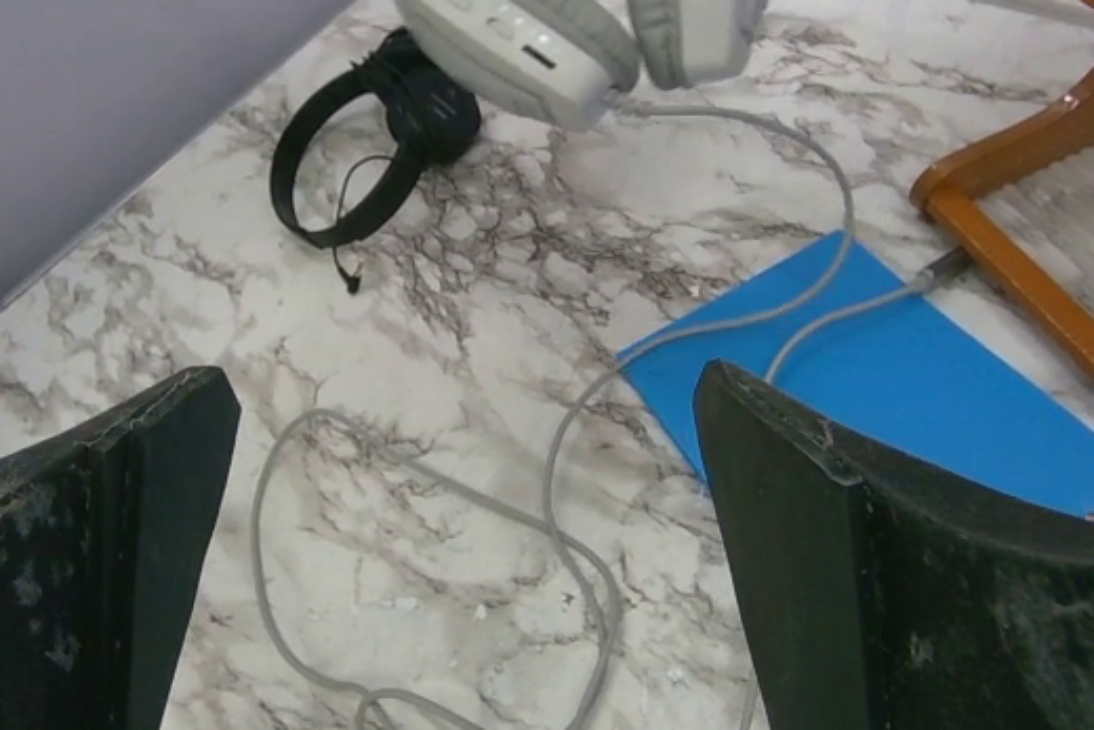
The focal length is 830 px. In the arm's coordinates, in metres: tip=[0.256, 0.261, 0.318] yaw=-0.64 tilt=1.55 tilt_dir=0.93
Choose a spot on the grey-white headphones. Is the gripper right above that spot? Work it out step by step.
Grey-white headphones: pixel (487, 7)
Spot straight below the gripper: (652, 719)
Gap right in the image: about -0.009 m
Gap up in the image: about 0.221 m
Image right, in the arm's axes = (cos(yaw), sin(yaw)) = (cos(-0.64), sin(-0.64)) = (0.802, -0.597)
Image up, in the arm's axes = (-sin(yaw), cos(yaw)) = (0.597, 0.802)
Move = gap right * image right + gap up * image up = -0.009 * (0.802, -0.597) + 0.221 * (0.597, 0.802) = (0.125, 0.183) m
New position = tip + move = (0.256, 0.261) + (0.125, 0.183) = (0.381, 0.444) m
Distance to move = sqrt(0.125^2 + 0.183^2) = 0.222 m
Lined up (within 0.02 m)? 0.222 >= 0.02, so no
